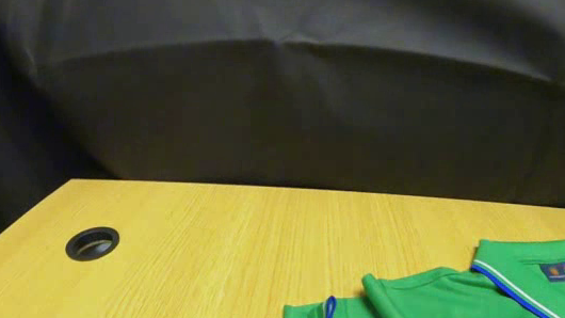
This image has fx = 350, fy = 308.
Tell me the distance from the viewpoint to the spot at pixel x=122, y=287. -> Roughly 0.20 metres.
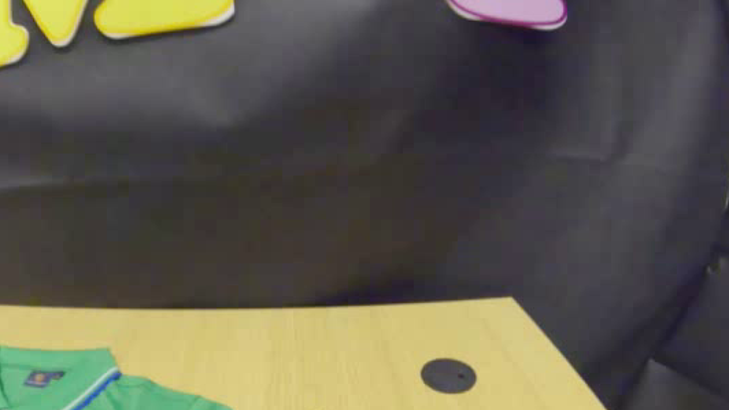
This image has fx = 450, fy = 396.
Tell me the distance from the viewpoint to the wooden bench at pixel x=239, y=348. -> Roughly 0.41 metres.
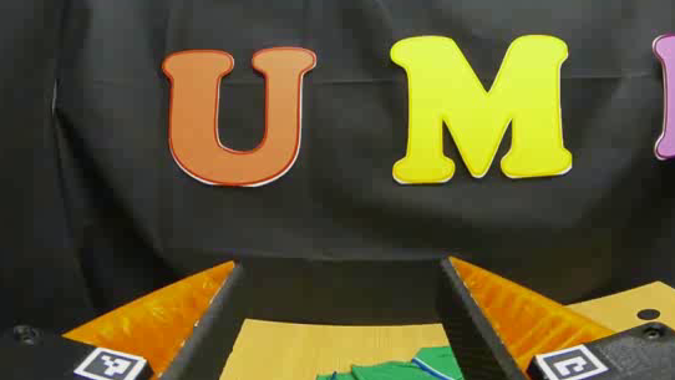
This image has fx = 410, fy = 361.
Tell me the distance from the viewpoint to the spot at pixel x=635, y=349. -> Roughly 0.07 metres.
